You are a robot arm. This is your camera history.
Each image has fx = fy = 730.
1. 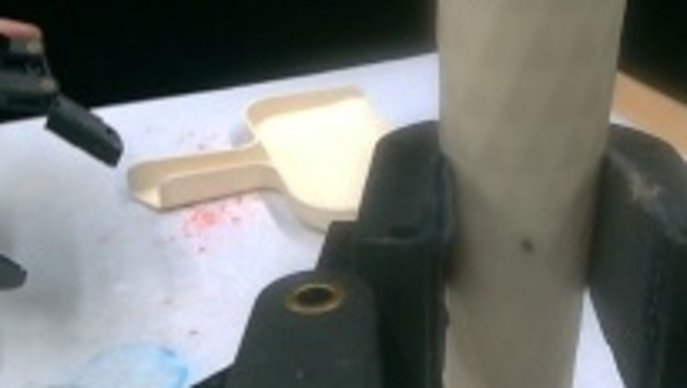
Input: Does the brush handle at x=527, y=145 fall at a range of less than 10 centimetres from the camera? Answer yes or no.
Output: yes
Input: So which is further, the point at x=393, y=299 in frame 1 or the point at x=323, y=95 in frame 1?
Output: point at x=323, y=95 in frame 1
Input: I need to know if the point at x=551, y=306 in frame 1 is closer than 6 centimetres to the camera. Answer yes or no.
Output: no
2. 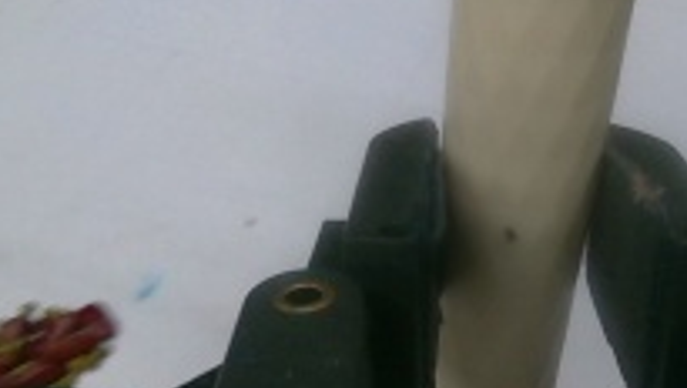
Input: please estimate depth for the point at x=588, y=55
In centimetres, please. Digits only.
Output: 7.8
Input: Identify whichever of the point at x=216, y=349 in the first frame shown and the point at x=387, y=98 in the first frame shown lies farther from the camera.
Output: point at x=387, y=98 in the first frame shown
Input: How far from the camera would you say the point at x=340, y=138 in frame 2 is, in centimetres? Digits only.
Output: 31.3
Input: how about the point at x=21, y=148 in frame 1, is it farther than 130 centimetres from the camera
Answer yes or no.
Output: no
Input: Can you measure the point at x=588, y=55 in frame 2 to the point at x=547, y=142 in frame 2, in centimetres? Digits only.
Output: 1.1
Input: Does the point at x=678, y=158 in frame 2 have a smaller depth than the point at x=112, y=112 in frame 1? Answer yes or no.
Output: yes
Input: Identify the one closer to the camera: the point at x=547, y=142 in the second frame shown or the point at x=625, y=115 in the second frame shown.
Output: point at x=547, y=142 in the second frame shown
